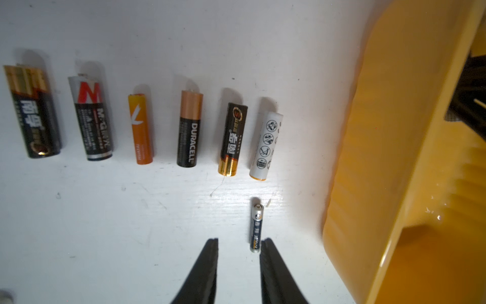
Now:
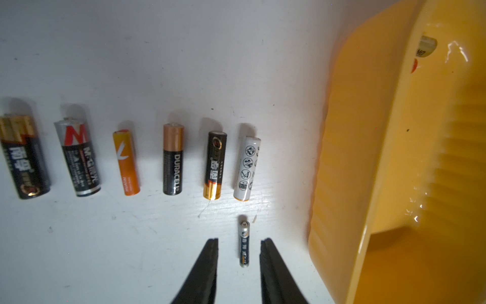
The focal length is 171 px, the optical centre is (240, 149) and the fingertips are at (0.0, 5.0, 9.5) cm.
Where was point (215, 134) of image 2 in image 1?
[236, 104]
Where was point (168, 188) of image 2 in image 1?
[183, 160]
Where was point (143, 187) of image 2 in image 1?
[155, 157]
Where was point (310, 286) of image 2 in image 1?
[320, 279]
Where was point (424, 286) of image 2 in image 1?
[445, 288]
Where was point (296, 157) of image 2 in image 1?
[317, 140]
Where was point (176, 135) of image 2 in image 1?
[195, 101]
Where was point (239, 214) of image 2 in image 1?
[253, 197]
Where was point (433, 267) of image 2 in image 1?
[456, 269]
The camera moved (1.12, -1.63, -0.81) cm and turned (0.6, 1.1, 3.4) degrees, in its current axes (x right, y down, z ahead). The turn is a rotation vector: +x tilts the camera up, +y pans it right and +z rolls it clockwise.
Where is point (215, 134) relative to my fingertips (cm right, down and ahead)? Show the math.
In image 1: (236, 104)
Lens distortion: small
With the camera's turn undone = (236, 104) rotated by (-0.6, -1.1, -3.4) degrees = (230, 106)
Parallax in y = 106 - 134 = -28 px
Pixels from centre = 106 - 149 = -43 px
Depth = (focal length * move down - pixels from centre * move ahead) / parallax = (171 * (-1.63) - (-43) * (-0.81)) / (-28) = (-278.73 - 34.83) / (-28) = -313.56 / (-28) = 11.2 cm
Right of the camera = (x - centre x) * depth / focal length = (215 - 240) * 11.2 / 171 = -1.6 cm
Down from the camera = (y - centre y) * depth / focal length = (134 - 149) * 11.2 / 171 = -1.0 cm
From the fingertips = (right, down, depth) - fingertips = (-1.6, -1.0, 11.2) - (0.0, 5.0, 9.5) = (-1.6, -6.0, 1.7) cm
Would the fingertips close on that exact spot? no
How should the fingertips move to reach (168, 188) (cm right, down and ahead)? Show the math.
In image 1: (183, 160)
Lens distortion: small
With the camera's turn undone = (183, 160) rotated by (-0.6, -1.1, -3.4) degrees = (180, 165)
Parallax in y = 165 - 188 = -23 px
Pixels from centre = 165 - 149 = 16 px
Depth = (focal length * move down - pixels from centre * move ahead) / parallax = (171 * (-1.63) - 16 * (-0.81)) / (-23) = (-278.73 - (-12.96)) / (-23) = -265.77 / (-23) = 11.6 cm
Right of the camera = (x - centre x) * depth / focal length = (168 - 240) * 11.6 / 171 = -4.9 cm
Down from the camera = (y - centre y) * depth / focal length = (188 - 149) * 11.6 / 171 = 2.6 cm
From the fingertips = (right, down, depth) - fingertips = (-4.9, 2.6, 11.6) - (0.0, 5.0, 9.5) = (-4.9, -2.4, 2.1) cm
Would the fingertips close on that exact spot? no
